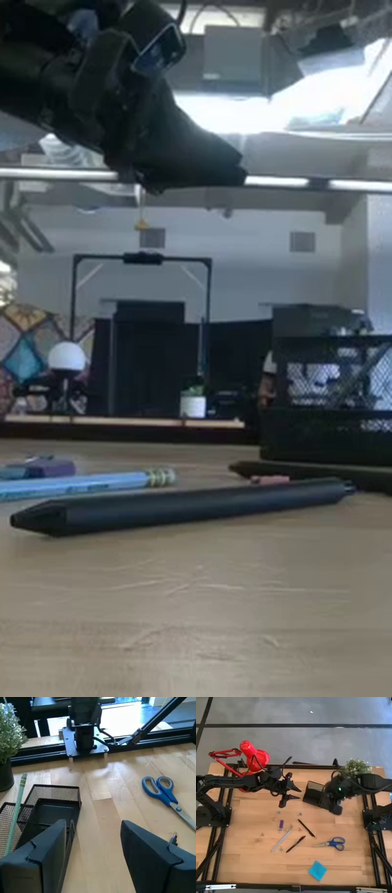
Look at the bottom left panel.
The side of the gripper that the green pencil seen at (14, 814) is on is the left.
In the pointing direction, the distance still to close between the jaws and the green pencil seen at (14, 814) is 15 cm.
